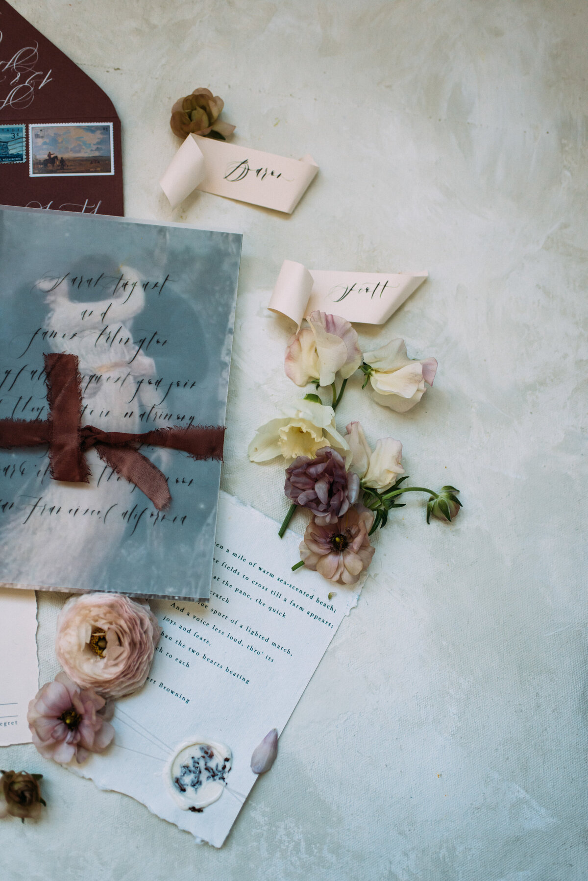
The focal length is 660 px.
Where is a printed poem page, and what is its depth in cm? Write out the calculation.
Location: (223, 668)
Opposite edges: (149, 808), (297, 536)
Size in the image = sqrt((297 - 149)^2 + (808 - 536)^2) = 310 px
True size: about 14.4 cm
Depth = focal length * true size / size in the image = 660 * 14.4 / 310 = 30.7 cm
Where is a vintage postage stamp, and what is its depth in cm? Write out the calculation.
Location: (70, 149)
Opposite edges: (29, 151), (112, 148)
Size in the image = sqrt((112 - 29)^2 + (151 - 148)^2) = 83 px
True size: about 4.0 cm
Depth = focal length * true size / size in the image = 660 * 4.0 / 83 = 31.8 cm
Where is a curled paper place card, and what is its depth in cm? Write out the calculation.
Location: (342, 293)
Opposite edges: (272, 295), (421, 283)
Size in the image = sqrt((421 - 272)^2 + (295 - 283)^2) = 149 px
True size: about 7.4 cm
Depth = focal length * true size / size in the image = 660 * 7.4 / 149 = 32.8 cm
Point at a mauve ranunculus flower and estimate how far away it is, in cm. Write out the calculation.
Location: (107, 642)
Opposite edges: (69, 599), (142, 684)
Size in the image = sqrt((142 - 69)^2 + (684 - 599)^2) = 112 px
True size: about 4.9 cm
Depth = focal length * true size / size in the image = 660 * 4.9 / 112 = 28.9 cm
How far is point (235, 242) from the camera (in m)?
0.317
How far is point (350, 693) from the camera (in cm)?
31.1
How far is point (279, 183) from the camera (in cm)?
32.9
